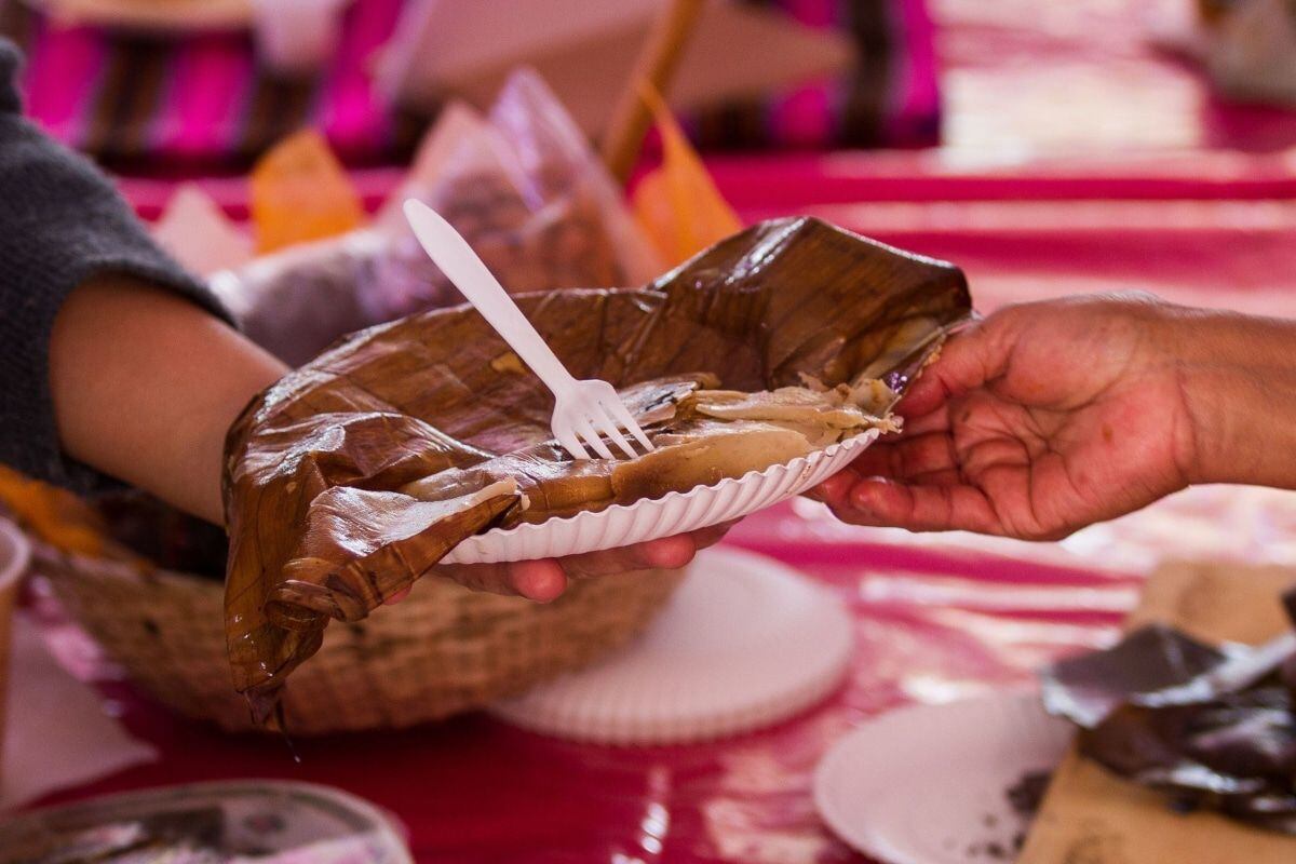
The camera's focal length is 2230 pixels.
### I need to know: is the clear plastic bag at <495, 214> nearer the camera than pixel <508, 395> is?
no

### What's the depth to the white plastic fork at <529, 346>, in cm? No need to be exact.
approx. 84cm

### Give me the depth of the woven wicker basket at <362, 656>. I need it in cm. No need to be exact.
approx. 100cm

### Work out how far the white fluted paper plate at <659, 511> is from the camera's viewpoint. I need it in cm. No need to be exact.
approx. 78cm

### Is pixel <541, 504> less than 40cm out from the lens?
no

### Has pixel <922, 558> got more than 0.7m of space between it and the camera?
yes

